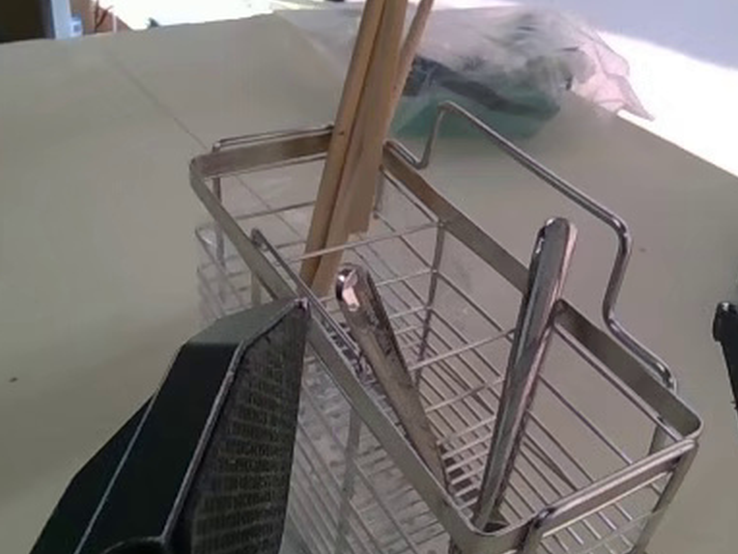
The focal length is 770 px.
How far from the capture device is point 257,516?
0.078 meters

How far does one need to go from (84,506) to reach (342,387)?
166mm

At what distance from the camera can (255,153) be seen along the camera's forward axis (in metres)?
0.301

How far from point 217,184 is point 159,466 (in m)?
0.244

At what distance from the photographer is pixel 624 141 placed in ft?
2.343

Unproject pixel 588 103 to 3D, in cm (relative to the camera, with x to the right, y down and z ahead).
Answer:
(21.9, -17.4, 75.1)

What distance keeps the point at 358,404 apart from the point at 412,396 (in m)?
0.025

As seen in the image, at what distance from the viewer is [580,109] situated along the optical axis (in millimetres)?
767

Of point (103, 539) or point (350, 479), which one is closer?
point (103, 539)

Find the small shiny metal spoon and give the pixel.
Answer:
(518, 371)

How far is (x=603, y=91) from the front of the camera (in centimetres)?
73.6

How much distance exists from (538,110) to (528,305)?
0.495 metres

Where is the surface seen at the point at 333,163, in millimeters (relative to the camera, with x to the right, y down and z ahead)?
(-14, -46, 307)

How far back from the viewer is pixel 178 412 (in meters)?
0.071

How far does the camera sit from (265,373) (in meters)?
0.085

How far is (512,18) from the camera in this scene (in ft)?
2.455
